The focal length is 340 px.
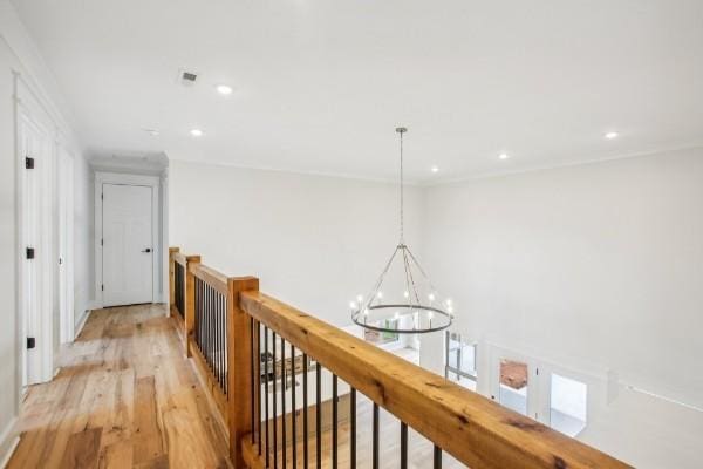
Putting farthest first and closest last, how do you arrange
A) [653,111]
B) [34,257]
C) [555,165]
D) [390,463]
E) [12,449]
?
[555,165] → [390,463] → [653,111] → [34,257] → [12,449]

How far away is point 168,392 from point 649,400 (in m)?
5.52

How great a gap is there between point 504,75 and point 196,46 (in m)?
2.07

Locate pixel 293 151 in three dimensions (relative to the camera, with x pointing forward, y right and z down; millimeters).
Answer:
(4793, -811, -1155)

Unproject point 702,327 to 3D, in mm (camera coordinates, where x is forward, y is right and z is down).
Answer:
(4000, 4094, 1087)

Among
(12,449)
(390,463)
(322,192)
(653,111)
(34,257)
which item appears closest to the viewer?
(12,449)

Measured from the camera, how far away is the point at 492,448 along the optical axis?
0.56 meters

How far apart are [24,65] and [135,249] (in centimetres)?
436

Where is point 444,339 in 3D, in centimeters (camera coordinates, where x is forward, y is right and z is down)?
(774, 210, 237)

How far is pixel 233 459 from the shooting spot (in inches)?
67.7

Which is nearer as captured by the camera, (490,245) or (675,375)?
(675,375)

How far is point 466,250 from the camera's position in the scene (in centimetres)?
684

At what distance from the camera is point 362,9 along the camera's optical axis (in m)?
1.75

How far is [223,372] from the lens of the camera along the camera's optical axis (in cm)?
215

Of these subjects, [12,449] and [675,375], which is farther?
[675,375]

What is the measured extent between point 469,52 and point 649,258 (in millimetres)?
4127

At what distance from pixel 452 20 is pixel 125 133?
3.79 m

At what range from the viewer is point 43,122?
2.66 m

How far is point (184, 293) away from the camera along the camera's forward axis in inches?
136

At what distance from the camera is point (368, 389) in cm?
86

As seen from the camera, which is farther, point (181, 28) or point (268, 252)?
point (268, 252)

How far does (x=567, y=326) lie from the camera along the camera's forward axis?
17.1 ft

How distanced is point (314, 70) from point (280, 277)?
4.08 metres
